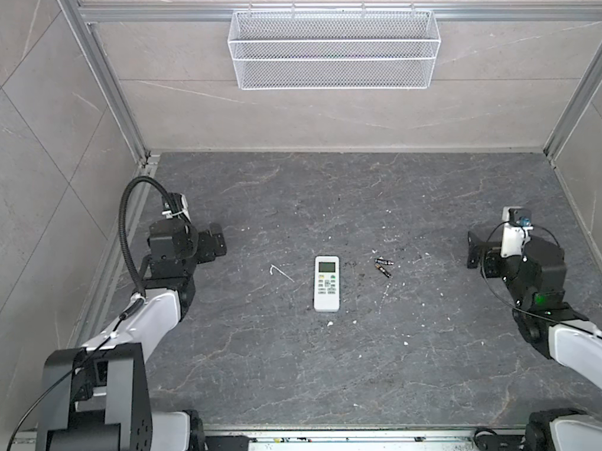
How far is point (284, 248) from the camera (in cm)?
103.2
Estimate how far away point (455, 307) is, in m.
0.937
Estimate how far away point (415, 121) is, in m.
1.196
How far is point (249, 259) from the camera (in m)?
1.016
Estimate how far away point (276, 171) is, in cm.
119.2
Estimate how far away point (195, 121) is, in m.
1.179
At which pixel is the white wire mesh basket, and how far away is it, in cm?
(297, 57), 89.6 cm
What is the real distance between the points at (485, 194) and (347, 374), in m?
0.594
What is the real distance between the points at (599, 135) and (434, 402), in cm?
75.9
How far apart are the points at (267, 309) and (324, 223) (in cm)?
25.7
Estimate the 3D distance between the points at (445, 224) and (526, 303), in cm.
40.5
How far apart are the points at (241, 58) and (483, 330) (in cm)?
76.1
